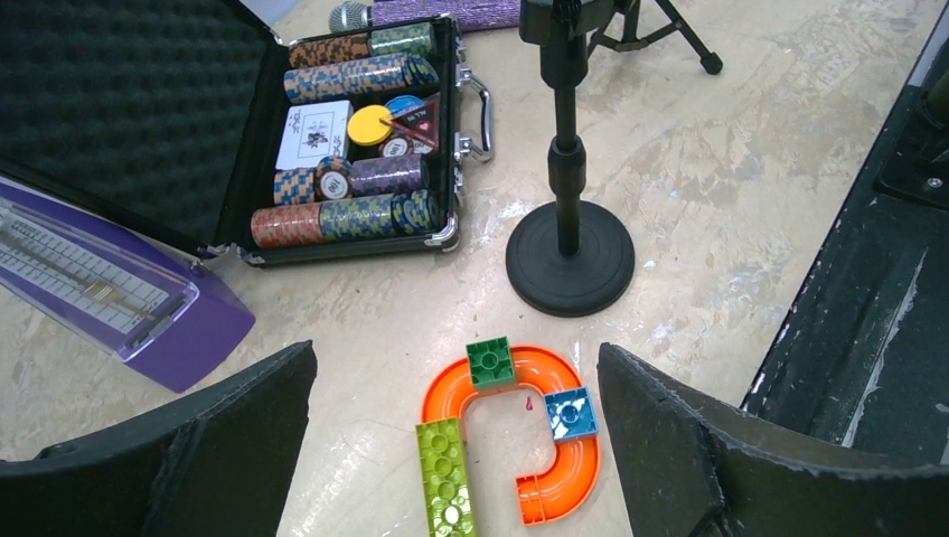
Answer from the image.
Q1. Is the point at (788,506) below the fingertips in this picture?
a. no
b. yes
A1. b

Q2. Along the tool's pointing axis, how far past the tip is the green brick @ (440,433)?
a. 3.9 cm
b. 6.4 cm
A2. b

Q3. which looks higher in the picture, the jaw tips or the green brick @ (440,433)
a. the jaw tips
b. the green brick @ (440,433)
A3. a

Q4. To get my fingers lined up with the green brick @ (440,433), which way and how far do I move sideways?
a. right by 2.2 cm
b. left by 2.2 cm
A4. b

